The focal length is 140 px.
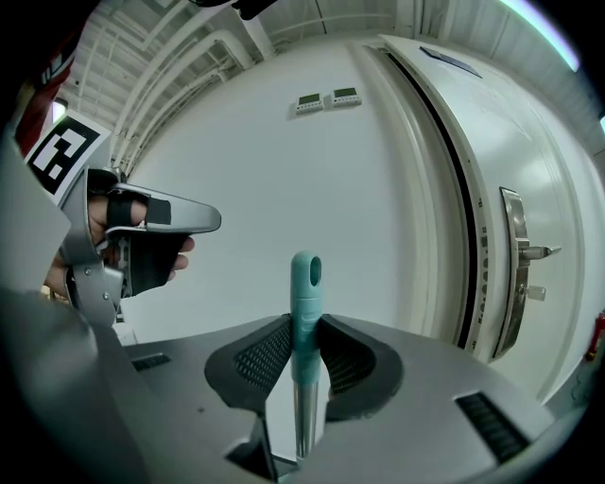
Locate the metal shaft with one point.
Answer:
(302, 417)

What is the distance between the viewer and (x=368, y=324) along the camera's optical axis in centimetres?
7.9

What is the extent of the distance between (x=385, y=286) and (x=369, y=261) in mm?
61

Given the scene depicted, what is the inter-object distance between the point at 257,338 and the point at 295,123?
0.503 metres

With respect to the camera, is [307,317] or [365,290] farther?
[365,290]

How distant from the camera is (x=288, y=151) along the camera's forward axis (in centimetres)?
35.0

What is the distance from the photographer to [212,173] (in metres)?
0.437

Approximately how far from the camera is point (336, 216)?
0.298m

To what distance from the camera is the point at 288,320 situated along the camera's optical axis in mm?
96

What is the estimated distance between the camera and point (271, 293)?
32.1 cm

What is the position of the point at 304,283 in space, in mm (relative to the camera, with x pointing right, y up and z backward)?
(-1, -29, -100)

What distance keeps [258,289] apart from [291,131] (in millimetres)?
447

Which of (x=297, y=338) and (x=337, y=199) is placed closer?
(x=297, y=338)

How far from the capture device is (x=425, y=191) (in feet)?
0.727

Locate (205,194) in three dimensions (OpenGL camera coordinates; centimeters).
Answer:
(-36.1, 17.2, -43.4)

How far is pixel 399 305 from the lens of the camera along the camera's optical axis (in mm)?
244

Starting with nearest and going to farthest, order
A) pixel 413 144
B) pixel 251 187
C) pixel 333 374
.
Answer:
pixel 333 374 < pixel 413 144 < pixel 251 187

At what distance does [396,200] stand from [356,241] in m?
0.123
